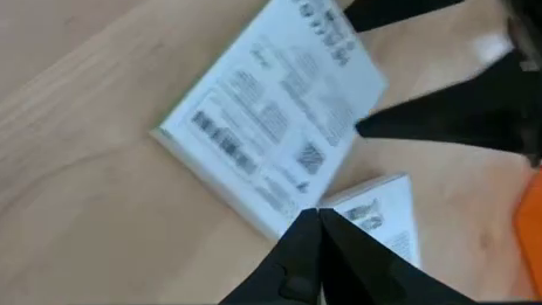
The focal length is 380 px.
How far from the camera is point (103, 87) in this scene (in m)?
0.143

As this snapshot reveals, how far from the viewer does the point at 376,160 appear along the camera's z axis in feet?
0.759

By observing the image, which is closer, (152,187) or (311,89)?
(152,187)

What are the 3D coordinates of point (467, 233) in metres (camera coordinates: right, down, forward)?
(0.156, 0.064, 0.295)

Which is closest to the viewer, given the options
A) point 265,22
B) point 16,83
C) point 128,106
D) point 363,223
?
point 16,83

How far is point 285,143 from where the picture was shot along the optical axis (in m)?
0.173

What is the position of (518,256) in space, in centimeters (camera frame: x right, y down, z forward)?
(23.3, 9.8, 34.7)

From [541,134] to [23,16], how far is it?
0.658 ft

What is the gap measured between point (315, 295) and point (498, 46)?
351 mm

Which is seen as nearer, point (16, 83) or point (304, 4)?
point (16, 83)

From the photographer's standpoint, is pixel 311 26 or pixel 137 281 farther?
pixel 311 26

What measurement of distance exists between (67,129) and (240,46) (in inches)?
2.97

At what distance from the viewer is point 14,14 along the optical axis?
12.7 centimetres

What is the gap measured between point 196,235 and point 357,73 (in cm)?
11.8

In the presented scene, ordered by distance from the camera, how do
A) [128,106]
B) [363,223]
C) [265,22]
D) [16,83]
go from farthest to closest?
[363,223], [265,22], [128,106], [16,83]

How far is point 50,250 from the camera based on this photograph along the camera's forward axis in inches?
5.22

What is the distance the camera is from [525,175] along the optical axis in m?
0.359

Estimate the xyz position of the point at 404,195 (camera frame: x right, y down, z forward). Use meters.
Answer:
(0.081, 0.026, 0.227)

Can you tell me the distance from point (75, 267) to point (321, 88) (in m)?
0.130

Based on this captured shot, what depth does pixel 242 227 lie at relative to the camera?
17.7 cm

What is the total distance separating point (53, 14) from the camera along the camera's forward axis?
13.4 cm

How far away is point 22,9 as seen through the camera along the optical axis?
12.9cm

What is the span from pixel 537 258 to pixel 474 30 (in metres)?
0.215
